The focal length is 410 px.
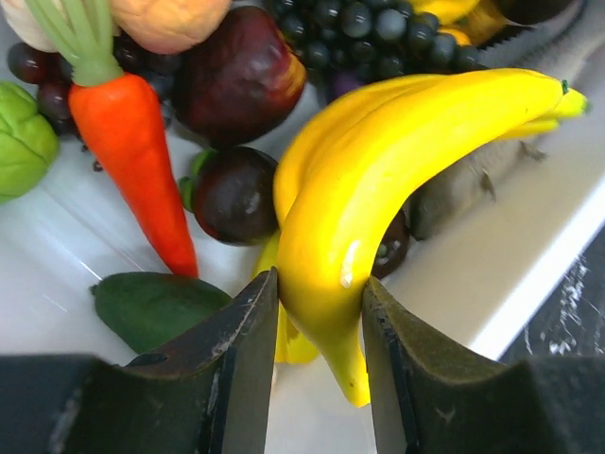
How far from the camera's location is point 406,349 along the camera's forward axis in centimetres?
7.7

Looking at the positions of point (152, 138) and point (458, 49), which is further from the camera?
point (458, 49)

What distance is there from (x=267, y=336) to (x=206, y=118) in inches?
6.60

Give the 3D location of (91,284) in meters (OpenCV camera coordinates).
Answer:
(-0.139, 0.038, 0.276)

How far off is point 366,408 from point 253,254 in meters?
0.129

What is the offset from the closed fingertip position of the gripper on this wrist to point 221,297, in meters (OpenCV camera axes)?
(-0.056, 0.024, 0.108)

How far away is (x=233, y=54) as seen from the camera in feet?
0.754

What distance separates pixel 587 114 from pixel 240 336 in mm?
274

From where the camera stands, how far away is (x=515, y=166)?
0.268 meters

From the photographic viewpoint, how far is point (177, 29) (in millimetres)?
204

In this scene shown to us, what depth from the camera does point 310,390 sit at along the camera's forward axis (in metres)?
0.254

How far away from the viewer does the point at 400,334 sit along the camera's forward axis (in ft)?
0.282

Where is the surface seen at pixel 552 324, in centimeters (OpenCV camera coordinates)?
(24.0, 9.4, 37.6)

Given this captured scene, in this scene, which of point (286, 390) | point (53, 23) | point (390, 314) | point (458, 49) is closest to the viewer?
point (390, 314)

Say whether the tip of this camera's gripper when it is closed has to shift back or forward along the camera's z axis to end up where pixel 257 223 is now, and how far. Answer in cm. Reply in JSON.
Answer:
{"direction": "forward", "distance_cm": 10.4}

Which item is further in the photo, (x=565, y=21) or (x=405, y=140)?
(x=565, y=21)

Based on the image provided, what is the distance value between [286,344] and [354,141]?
16.6 cm

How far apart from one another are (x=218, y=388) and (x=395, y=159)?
0.093 meters

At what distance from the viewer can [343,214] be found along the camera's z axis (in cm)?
13.0

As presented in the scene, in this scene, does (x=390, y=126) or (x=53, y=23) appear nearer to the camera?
(x=390, y=126)

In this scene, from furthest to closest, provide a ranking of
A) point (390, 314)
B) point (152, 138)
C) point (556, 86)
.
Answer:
point (152, 138)
point (556, 86)
point (390, 314)

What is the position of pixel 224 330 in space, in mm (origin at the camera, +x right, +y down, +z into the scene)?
(-17, 23, 91)

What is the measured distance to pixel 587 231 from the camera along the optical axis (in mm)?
201

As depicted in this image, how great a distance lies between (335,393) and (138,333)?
0.399ft

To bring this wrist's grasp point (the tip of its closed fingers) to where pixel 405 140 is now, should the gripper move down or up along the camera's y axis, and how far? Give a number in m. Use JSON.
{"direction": "up", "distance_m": 0.049}

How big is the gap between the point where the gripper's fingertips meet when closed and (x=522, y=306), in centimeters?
11.2

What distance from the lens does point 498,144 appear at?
0.262m
